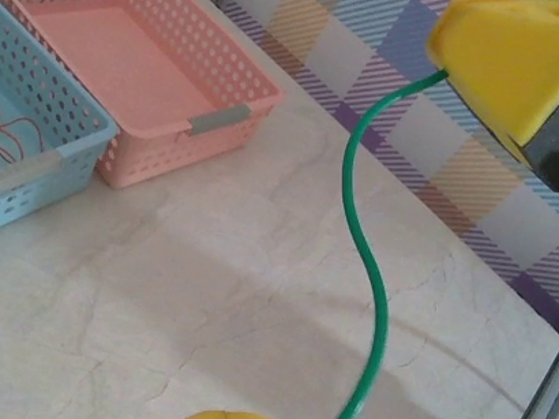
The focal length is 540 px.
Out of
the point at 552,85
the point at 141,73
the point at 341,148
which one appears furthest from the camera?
the point at 341,148

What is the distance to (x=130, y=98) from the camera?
23.36 inches

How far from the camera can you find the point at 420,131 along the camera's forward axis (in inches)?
30.48

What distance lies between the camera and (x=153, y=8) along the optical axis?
0.668 meters

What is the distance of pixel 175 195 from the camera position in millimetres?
535

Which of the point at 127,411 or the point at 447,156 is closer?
the point at 127,411

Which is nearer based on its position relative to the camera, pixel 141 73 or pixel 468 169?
pixel 141 73

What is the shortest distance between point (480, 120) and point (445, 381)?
42.4 cm

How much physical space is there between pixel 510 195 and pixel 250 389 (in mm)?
465

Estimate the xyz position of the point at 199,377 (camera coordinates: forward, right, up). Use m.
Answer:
(0.420, -0.064, -0.135)

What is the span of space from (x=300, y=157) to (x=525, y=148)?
0.513 meters

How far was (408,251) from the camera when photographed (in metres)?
0.642

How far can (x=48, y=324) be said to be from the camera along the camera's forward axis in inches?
15.39

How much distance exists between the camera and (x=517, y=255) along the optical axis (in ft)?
2.445

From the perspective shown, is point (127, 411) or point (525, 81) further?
point (127, 411)

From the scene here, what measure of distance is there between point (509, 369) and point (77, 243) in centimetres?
46.4

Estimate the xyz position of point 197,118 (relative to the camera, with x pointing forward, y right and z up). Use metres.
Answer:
(0.493, -0.077, 0.084)

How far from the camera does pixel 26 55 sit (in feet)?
1.547

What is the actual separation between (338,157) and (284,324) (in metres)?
0.282

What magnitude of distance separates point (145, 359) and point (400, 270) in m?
0.318

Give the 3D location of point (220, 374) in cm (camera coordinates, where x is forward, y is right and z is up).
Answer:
(42.9, -4.9, -13.5)

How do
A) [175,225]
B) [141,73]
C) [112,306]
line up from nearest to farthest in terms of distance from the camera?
[112,306] < [175,225] < [141,73]

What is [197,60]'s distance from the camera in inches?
25.48
